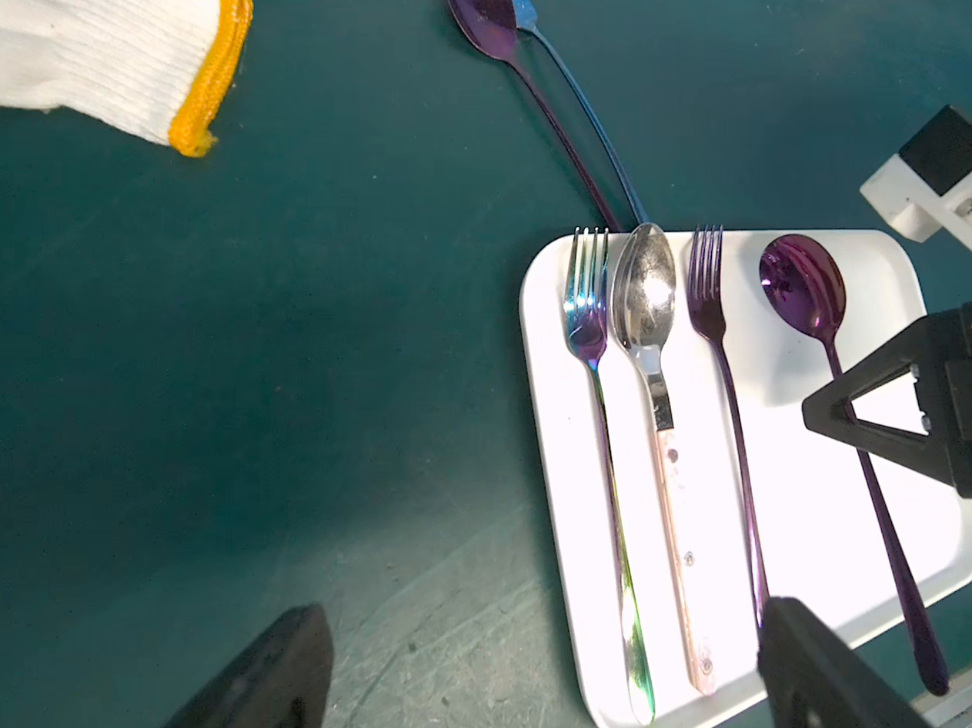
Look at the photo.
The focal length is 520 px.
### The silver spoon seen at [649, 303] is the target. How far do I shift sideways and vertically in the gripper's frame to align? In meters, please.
right by 0.050 m, then down by 0.029 m

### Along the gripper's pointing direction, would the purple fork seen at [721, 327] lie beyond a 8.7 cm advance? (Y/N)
Y

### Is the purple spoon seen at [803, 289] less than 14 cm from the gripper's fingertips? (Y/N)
N

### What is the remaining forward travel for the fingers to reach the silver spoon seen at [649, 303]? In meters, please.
0.163 m

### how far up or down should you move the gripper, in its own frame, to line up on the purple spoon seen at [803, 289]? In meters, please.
down by 0.040 m

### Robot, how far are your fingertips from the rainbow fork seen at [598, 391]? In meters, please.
0.155 m

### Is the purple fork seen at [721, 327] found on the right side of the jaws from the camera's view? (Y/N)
Y

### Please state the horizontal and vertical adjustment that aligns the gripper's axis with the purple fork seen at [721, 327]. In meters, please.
right by 0.096 m, then down by 0.056 m

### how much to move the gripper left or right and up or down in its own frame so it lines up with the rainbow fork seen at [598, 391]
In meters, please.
right by 0.024 m, then down by 0.062 m

